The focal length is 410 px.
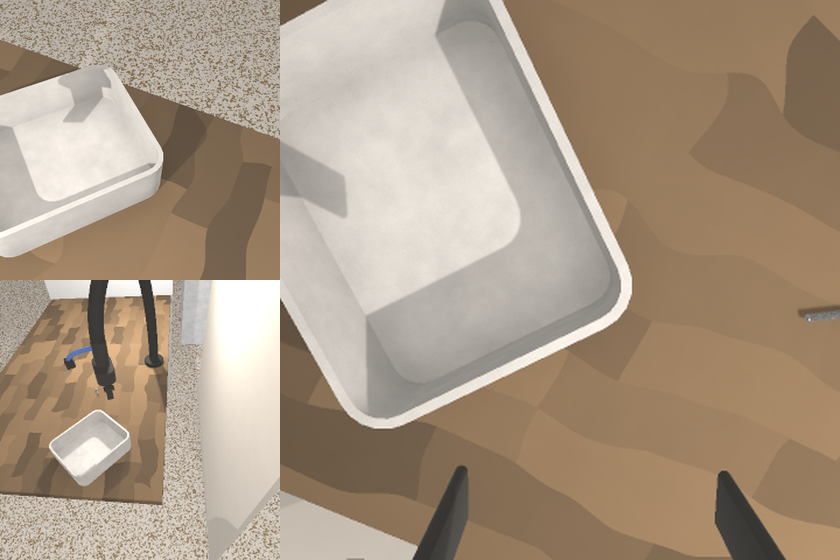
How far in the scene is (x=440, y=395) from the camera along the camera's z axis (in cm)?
24.6

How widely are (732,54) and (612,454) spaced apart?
0.997 feet

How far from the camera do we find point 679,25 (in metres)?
0.286

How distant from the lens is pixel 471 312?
0.304m

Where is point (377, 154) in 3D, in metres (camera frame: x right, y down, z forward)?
(-0.129, -0.088, 0.295)

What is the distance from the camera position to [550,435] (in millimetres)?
314

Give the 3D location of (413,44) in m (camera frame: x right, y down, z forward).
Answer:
(-0.100, -0.160, 0.285)

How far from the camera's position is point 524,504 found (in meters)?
0.320

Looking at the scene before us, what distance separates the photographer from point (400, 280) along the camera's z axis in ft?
0.993

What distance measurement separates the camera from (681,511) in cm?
31.8

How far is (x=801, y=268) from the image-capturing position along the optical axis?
0.982 ft

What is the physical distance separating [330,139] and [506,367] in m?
0.205

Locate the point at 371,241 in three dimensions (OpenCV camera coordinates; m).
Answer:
(-0.136, -0.027, 0.301)

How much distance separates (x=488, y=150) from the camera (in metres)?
0.293
